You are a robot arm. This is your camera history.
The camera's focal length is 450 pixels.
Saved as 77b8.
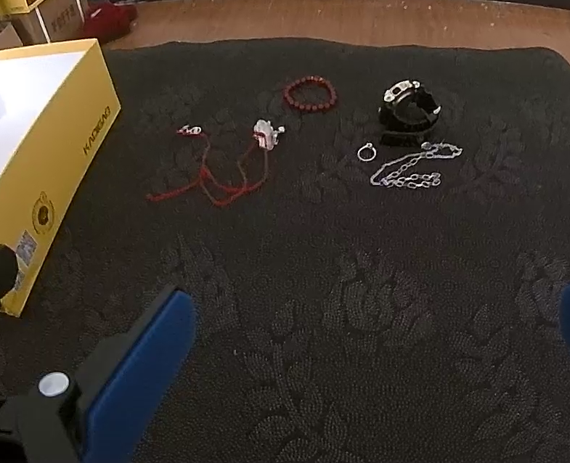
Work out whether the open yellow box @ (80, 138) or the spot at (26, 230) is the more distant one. The open yellow box @ (80, 138).
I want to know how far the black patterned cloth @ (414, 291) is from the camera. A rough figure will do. 14 in.
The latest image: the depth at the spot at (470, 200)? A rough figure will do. 16 in.
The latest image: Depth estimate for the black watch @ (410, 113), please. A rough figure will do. 18 in.
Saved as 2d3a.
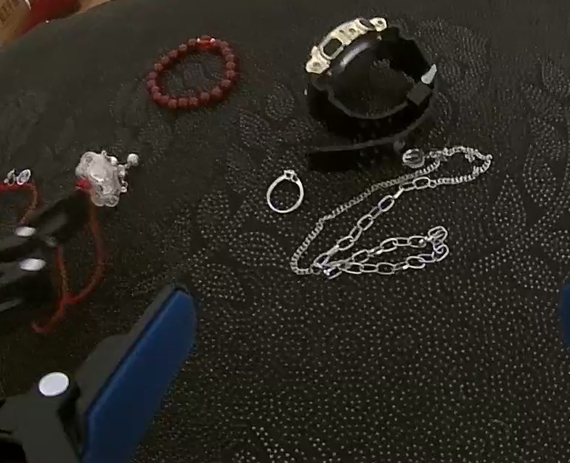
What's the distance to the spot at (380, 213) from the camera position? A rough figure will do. 8 in.
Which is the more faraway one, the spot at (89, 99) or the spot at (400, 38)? The spot at (89, 99).
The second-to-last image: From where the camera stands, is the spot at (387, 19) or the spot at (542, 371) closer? The spot at (542, 371).
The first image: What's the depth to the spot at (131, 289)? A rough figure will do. 16 in.
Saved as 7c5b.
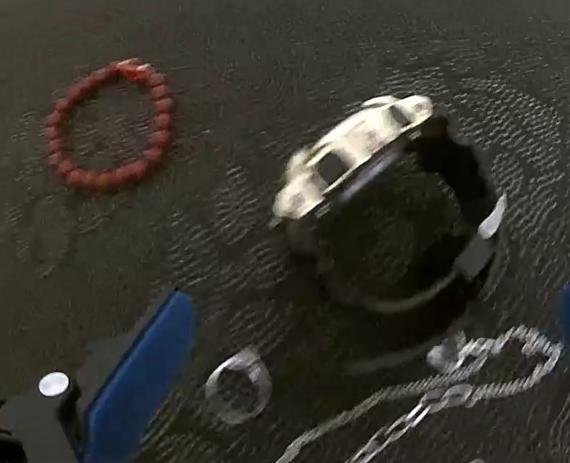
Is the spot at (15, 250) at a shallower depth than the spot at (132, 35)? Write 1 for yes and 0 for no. 1
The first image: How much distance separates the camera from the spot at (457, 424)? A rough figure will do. 12 in.
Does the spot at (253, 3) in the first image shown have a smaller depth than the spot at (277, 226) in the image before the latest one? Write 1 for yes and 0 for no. 0
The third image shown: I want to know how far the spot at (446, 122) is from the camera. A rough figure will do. 5 in.
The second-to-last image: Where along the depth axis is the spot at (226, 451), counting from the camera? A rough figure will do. 7 in.
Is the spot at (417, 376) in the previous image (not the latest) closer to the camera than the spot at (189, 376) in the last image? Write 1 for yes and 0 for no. 0
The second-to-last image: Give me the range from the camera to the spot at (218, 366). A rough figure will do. 8 in.
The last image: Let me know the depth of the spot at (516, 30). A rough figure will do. 7 in.
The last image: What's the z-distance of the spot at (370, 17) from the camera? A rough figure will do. 7 in.
